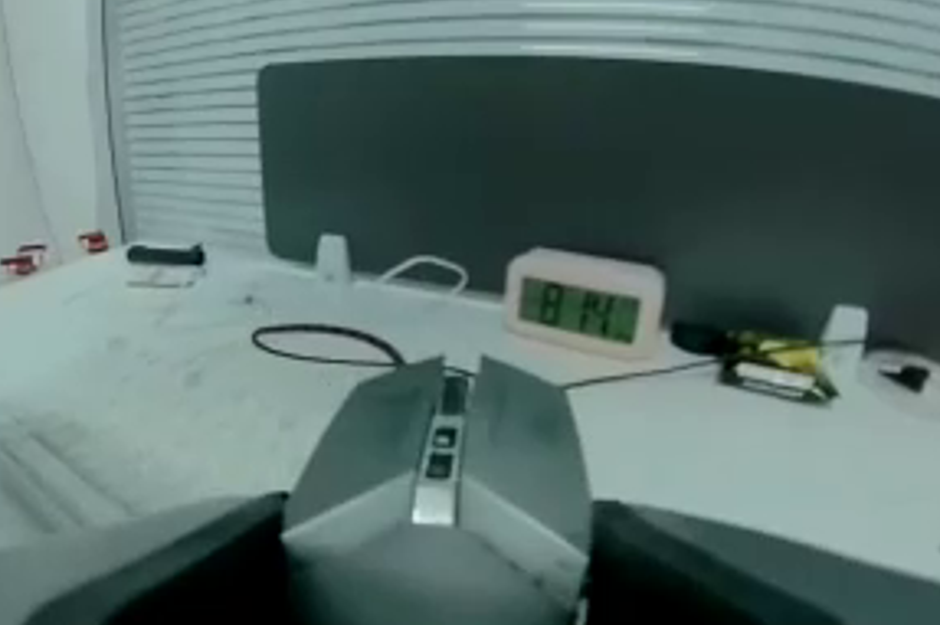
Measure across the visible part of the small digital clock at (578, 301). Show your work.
True size: about 13.6 cm
Opposite edges: (505, 289), (660, 315)
Apparent size = sqrt((660 - 505)^2 + (315 - 289)^2) = 157 px
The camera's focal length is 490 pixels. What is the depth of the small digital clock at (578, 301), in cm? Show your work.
Distance from the camera = focal length * true size / apparent size = 490 * 13.6 / 157 = 42.4 cm
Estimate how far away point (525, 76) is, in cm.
43.3
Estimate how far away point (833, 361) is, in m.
0.370
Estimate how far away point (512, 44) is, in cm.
48.5
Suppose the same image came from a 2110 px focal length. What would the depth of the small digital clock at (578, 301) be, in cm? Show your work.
Distance from the camera = focal length * true size / apparent size = 2110 * 13.6 / 157 = 182.8 cm
